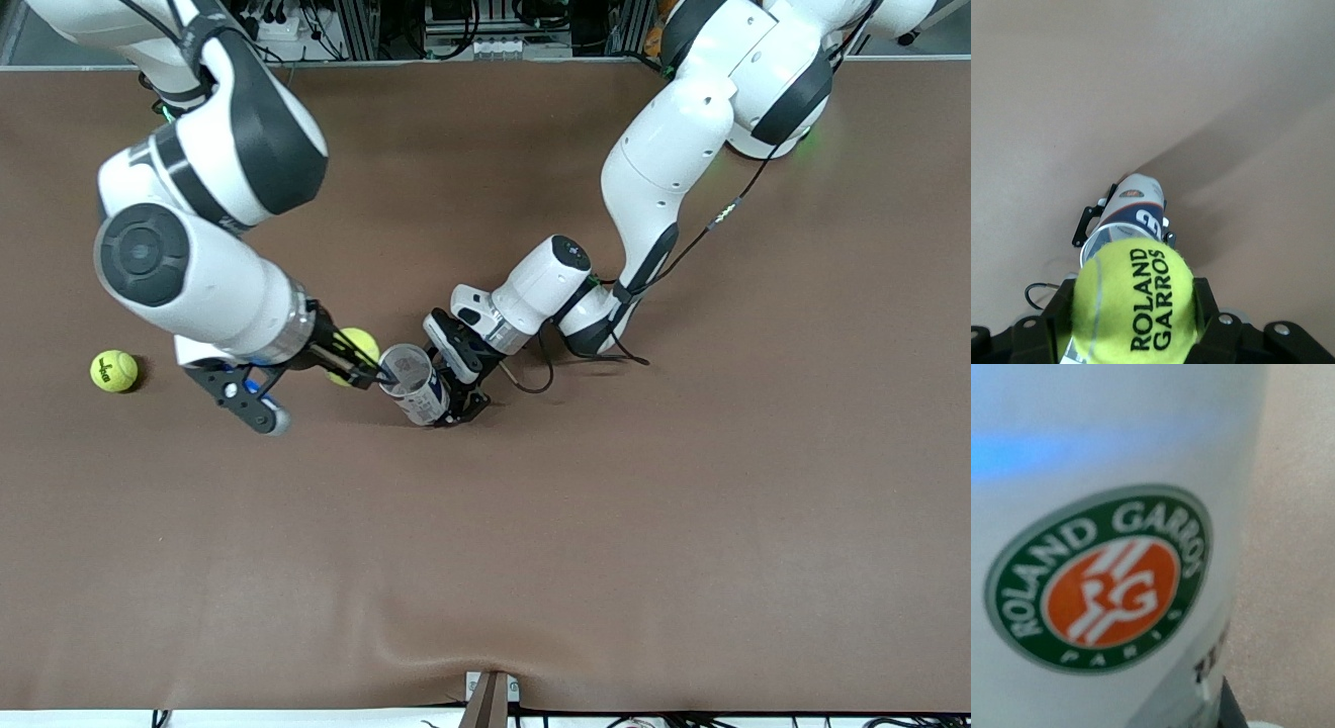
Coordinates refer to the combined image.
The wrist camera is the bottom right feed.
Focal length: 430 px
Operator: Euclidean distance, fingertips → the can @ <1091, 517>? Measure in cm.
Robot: about 12.1 cm
